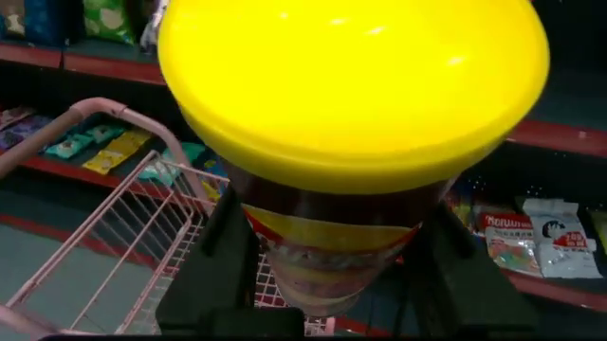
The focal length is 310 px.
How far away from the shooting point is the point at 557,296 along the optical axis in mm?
751

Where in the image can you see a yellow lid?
[351,85]

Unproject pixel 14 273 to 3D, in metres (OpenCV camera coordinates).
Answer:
(-1.316, 0.436, 1.396)

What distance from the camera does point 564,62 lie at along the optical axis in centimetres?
72.2

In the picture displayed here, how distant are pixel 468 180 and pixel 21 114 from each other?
1.716 metres

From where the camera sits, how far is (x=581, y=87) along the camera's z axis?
64.7cm

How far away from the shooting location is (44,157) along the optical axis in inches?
45.06

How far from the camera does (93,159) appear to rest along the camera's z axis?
1125mm

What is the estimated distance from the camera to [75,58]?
76.2 centimetres

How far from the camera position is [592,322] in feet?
3.488

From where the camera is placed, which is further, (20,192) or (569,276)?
(20,192)

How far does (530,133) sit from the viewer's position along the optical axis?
1.742 feet

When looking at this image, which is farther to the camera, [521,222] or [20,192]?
[20,192]

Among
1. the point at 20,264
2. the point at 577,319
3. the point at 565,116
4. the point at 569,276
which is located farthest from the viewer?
the point at 20,264

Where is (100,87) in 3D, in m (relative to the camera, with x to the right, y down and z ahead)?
(-0.771, -0.343, 1.157)

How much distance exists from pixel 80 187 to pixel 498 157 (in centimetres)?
194.4

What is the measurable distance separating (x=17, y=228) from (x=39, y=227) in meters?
0.103

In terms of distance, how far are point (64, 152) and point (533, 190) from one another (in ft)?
5.370
